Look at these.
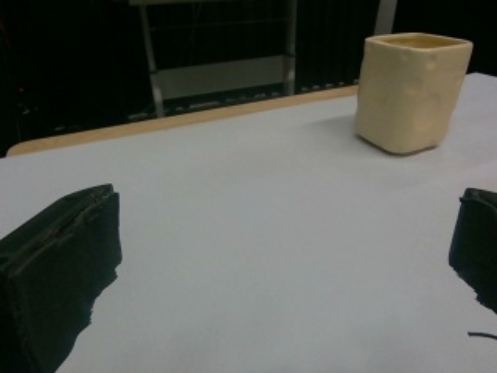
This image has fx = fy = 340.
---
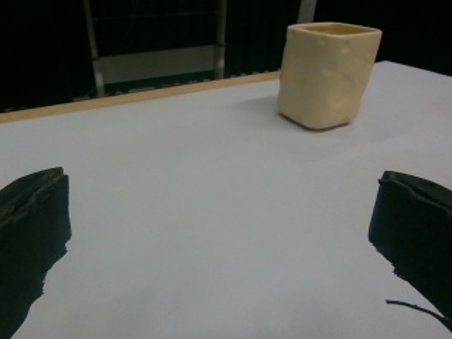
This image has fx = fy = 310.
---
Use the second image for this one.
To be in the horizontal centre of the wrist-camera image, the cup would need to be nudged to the left.
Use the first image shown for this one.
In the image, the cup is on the right.
